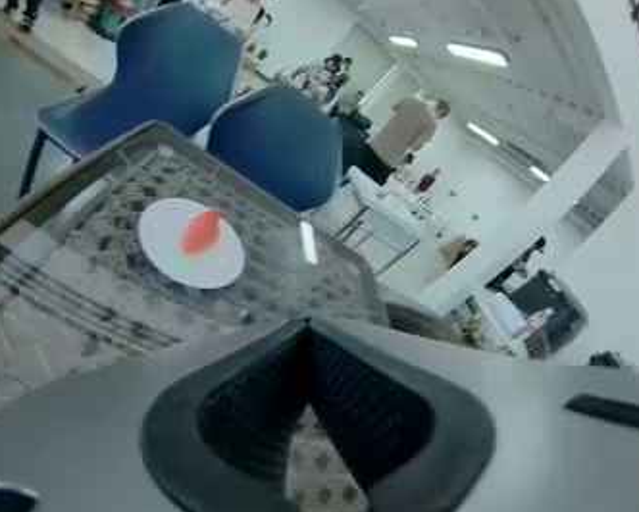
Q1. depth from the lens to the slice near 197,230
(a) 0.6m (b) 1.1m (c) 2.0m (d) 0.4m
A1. (d) 0.4m

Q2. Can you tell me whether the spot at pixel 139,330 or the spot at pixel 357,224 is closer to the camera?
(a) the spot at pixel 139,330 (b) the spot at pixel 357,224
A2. (a) the spot at pixel 139,330

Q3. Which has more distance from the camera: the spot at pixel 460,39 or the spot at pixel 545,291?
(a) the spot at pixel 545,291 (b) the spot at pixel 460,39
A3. (b) the spot at pixel 460,39

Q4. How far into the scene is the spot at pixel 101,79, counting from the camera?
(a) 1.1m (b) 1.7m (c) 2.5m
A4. (b) 1.7m

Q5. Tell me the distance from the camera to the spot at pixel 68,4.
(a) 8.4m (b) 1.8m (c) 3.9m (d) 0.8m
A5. (b) 1.8m

